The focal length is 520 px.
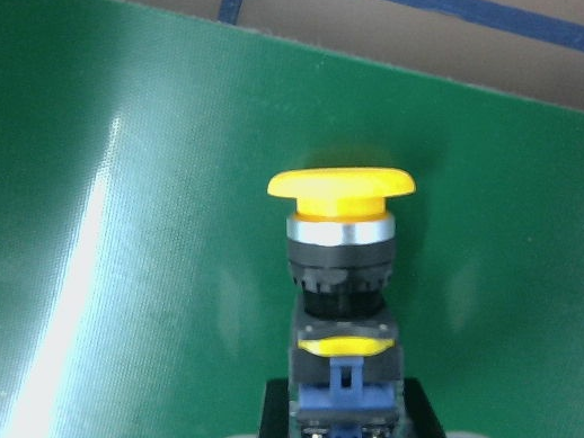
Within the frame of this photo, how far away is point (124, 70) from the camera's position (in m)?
0.159

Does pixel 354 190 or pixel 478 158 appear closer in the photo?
pixel 354 190

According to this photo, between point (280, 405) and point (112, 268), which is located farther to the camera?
point (112, 268)

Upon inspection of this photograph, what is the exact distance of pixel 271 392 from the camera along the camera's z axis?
5.59 inches

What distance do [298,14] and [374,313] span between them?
0.470 feet

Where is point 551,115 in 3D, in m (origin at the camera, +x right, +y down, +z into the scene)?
(0.077, -0.031, 0.154)

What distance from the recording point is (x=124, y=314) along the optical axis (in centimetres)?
16.9

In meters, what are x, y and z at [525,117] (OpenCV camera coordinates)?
(0.069, -0.030, 0.154)

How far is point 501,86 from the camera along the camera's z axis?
22.0 cm

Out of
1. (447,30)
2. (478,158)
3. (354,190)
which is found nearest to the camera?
(354,190)

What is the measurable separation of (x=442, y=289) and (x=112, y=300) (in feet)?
0.343

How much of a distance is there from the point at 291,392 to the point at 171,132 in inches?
3.31

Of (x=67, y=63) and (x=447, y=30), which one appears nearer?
(x=67, y=63)

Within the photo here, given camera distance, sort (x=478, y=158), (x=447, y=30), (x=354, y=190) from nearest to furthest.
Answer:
(x=354, y=190) < (x=478, y=158) < (x=447, y=30)

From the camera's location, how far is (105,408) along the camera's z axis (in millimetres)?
173

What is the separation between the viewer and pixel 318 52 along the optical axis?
6.12 inches

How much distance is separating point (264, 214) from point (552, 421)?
0.113m

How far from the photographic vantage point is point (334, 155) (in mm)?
159

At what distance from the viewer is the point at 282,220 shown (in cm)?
16.3

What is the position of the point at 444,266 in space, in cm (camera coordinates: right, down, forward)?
(4.7, 1.5, 16.1)

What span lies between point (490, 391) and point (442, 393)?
0.050ft

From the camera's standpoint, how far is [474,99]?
0.155 m
